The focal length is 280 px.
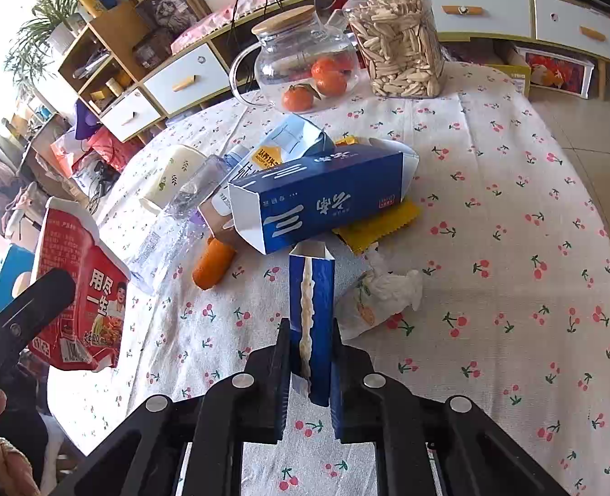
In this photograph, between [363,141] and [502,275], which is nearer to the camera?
[502,275]

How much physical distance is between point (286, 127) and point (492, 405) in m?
0.251

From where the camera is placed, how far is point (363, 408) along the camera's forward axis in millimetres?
68

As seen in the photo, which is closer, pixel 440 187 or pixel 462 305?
pixel 462 305

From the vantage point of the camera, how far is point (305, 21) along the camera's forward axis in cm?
24.9

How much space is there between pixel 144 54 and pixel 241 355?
1251 millimetres

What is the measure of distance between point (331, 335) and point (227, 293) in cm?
15.9

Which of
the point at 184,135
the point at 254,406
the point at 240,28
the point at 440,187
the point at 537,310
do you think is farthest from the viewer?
the point at 240,28

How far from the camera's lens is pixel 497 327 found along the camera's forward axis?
0.459ft

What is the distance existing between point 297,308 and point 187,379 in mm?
169

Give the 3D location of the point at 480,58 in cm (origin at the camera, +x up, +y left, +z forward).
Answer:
(62.0, -55.8, 61.6)

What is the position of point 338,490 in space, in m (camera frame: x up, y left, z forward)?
(-0.149, -0.020, 0.123)

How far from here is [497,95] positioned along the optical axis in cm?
23.6

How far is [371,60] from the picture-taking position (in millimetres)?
259

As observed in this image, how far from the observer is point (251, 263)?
24.2 centimetres

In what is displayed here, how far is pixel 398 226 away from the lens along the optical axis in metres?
0.194

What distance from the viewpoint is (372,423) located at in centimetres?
6.3

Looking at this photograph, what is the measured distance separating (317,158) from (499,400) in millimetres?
193

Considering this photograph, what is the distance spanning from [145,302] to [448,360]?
0.956ft

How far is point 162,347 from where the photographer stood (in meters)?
0.230

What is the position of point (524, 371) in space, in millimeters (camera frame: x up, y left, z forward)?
(-73, -133, 118)

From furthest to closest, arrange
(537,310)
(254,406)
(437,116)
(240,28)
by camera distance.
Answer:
1. (240,28)
2. (437,116)
3. (537,310)
4. (254,406)

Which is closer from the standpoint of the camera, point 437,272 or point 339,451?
point 339,451
